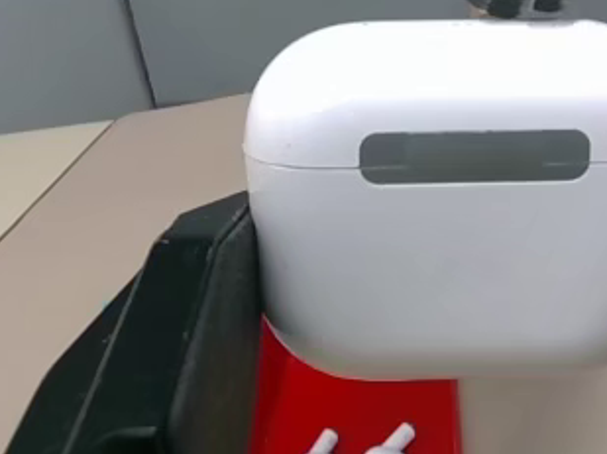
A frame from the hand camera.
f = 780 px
Question: Work out how far the white case near (464, 197) is from the camera's viewpoint.
Answer: Close to 8.1 centimetres.

Question: In this image, is pixel (393, 122) over 4 centimetres away from the camera? (Y/N)
Answer: Y

Question: Can you tell how far pixel (448, 177) is from the camera?
Answer: It's 8.1 centimetres away.

Question: Along the viewing direction, how far away is pixel (348, 315)?
Answer: The camera is 8.9 centimetres from pixel (348, 315).

Question: Does the gap between the lens and pixel (484, 107) exceed 10 centimetres? (Y/N)
Answer: N

